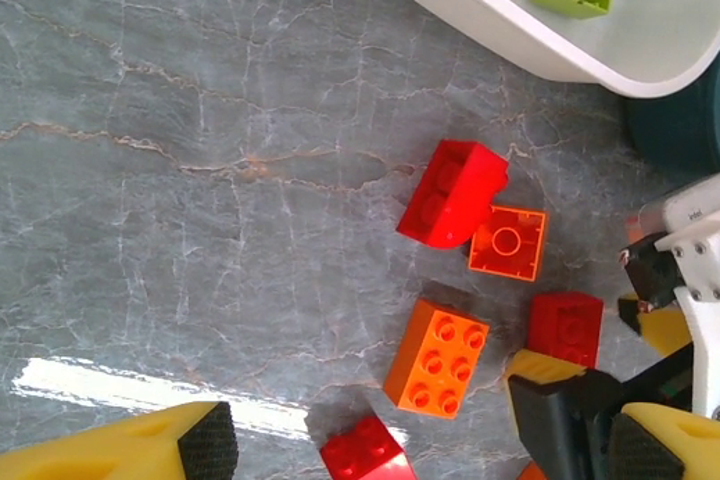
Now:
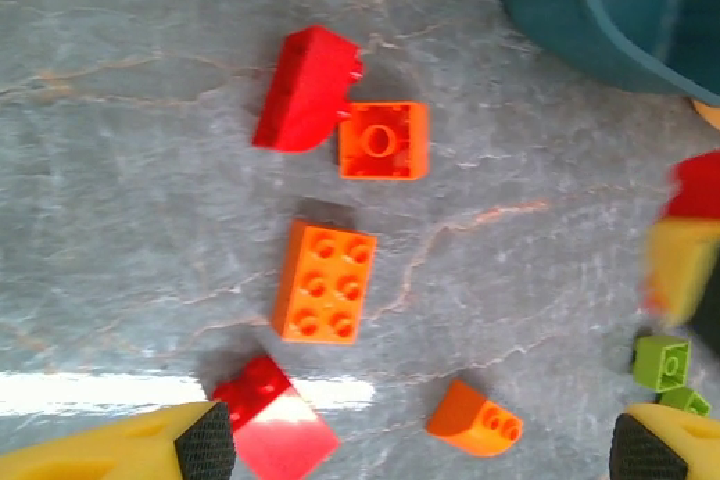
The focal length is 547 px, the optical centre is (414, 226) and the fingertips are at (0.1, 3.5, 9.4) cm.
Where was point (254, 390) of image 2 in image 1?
[367, 450]
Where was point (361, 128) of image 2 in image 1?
[493, 228]
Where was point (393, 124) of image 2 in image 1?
[522, 229]
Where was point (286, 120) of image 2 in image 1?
[439, 219]
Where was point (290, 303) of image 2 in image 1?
[410, 376]
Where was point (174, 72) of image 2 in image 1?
[347, 164]
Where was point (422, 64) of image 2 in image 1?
[549, 173]
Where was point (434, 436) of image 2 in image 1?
out of view
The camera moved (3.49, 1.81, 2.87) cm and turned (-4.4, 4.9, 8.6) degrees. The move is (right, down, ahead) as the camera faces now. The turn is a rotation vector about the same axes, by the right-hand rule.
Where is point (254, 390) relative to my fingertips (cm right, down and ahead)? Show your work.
Match in image 1: (367, 450)
Lens distortion: small
Corrected for the turn = (367, 450) rotated by (4.4, -4.9, -8.6) degrees = (352, 412)
Parallax in x = 352 - 254 = 98 px
Pixels from centre = 352 - 414 = -62 px
Depth = (focal length * move right - pixels from centre * move ahead) / parallax = (547 * 3.49 - (-62) * 2.87) / 98 = (1909.03 - (-177.94)) / 98 = 2086.97 / 98 = 21.3 cm
Right of the camera = (x - centre x) * depth / focal length = (254 - 414) * 21.3 / 547 = -6.2 cm
Down from the camera = (y - centre y) * depth / focal length = (390 - 226) * 21.3 / 547 = 6.4 cm
Offset = (right, down, depth) - fingertips = (-6.2, 6.4, 21.3) - (0.1, 3.5, 9.4) = (-6.3, 2.9, 11.9) cm
If I closed now, would that point be between the fingertips? no
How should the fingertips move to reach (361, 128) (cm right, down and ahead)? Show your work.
Match in image 1: (493, 228)
Lens distortion: small
Corrected for the turn = (493, 228) rotated by (4.4, -4.9, -8.6) degrees = (442, 178)
Parallax in x = 442 - 361 = 81 px
Pixels from centre = 442 - 414 = 28 px
Depth = (focal length * move right - pixels from centre * move ahead) / parallax = (547 * 3.49 - 28 * 2.87) / 81 = (1909.03 - 80.36) / 81 = 1828.67 / 81 = 22.6 cm
Right of the camera = (x - centre x) * depth / focal length = (361 - 414) * 22.6 / 547 = -2.2 cm
Down from the camera = (y - centre y) * depth / focal length = (128 - 226) * 22.6 / 547 = -4.0 cm
Offset = (right, down, depth) - fingertips = (-2.2, -4.0, 22.6) - (0.1, 3.5, 9.4) = (-2.3, -7.5, 13.2) cm
If I closed now, would that point be between the fingertips? no
